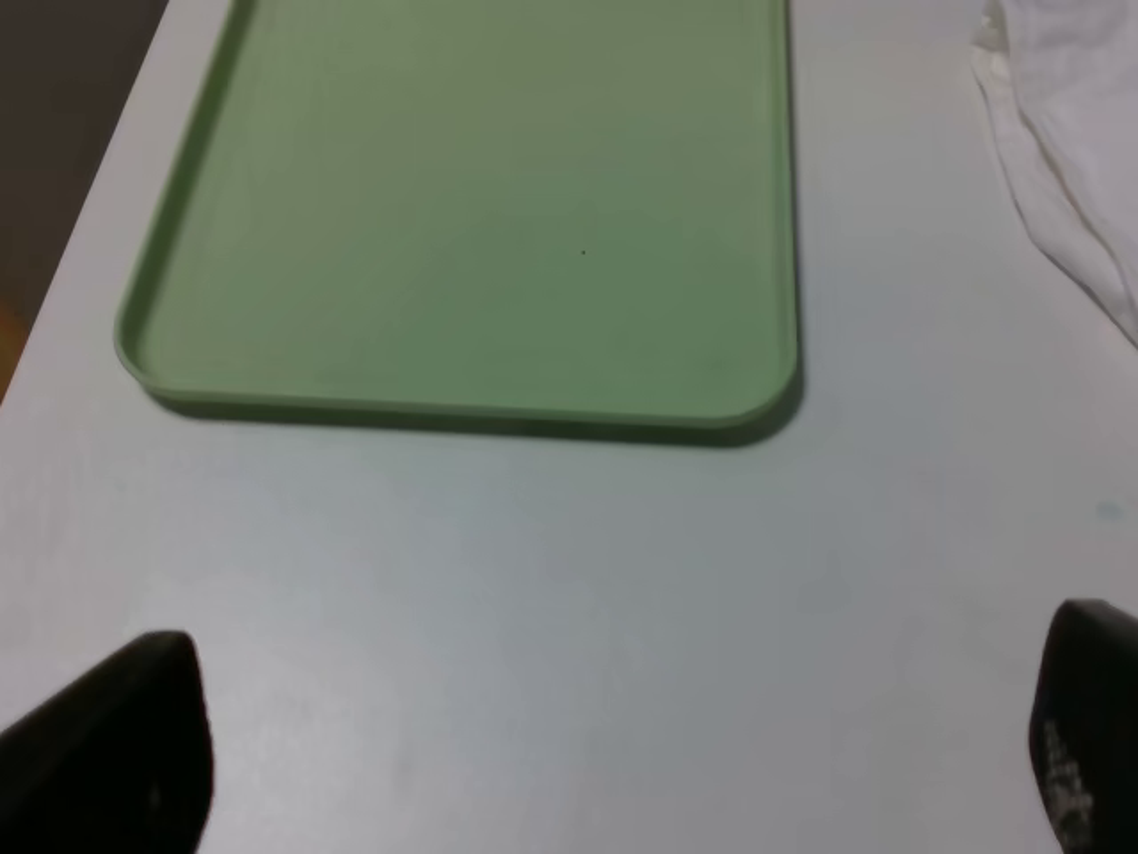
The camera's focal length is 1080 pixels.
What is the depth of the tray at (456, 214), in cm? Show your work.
Real size ≈ 25.9 cm
Edge pixels: (155, 221), (792, 221)
Size in pixels = 792 − 155 = 637 px
Depth = focal length × real size ÷ size in pixels = 1080 × 25.9 ÷ 637 = 43.9 cm
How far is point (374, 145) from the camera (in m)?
0.47
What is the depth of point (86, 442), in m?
0.40
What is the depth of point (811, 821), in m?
0.33
